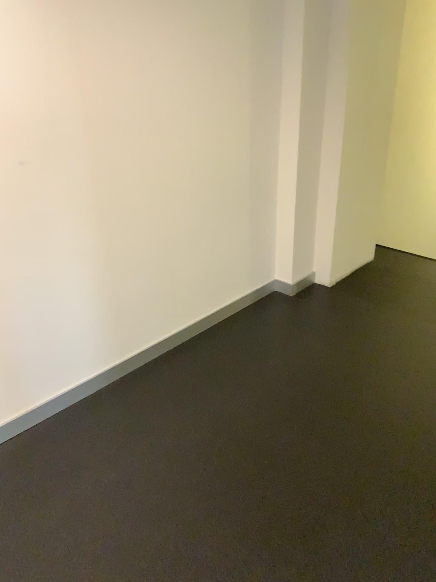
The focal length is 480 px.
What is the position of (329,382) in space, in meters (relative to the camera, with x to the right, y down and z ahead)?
(0.52, 0.44, 2.29)

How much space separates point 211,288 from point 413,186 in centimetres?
218

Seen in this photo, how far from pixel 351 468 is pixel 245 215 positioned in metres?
1.45

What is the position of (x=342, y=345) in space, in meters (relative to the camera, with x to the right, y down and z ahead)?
(0.65, 0.30, 2.55)

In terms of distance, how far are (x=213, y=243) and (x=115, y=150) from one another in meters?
0.79

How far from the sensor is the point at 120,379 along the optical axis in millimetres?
2326

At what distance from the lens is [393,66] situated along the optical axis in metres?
2.85

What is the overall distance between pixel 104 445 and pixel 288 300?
4.92ft

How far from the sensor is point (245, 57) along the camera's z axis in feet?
7.66

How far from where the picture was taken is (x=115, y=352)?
230 centimetres

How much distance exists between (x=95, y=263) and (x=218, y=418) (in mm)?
845

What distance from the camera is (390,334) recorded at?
2641 millimetres

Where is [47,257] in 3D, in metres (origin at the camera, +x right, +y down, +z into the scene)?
(-0.67, -0.13, 1.89)

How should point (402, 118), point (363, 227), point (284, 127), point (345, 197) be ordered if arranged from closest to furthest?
point (284, 127) → point (345, 197) → point (363, 227) → point (402, 118)

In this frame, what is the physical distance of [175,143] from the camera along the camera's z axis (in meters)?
2.19

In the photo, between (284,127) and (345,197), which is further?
(345,197)

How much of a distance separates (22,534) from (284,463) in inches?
37.1

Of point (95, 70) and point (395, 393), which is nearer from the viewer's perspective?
point (95, 70)

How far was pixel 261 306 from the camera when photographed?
2949mm

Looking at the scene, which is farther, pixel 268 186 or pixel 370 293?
pixel 370 293

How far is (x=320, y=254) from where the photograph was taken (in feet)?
10.00

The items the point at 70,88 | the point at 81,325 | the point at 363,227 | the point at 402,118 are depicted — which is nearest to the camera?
the point at 70,88

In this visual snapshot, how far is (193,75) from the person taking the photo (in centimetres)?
214
